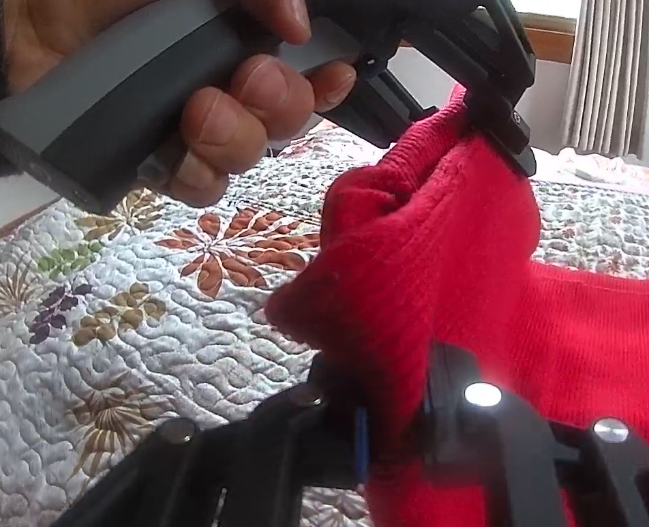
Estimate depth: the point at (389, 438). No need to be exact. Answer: 3 inches
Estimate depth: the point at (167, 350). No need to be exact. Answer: 13 inches
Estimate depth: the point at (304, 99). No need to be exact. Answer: 5 inches
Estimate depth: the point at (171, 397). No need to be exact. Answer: 11 inches
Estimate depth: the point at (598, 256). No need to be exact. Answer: 13 inches
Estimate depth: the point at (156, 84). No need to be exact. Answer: 4 inches
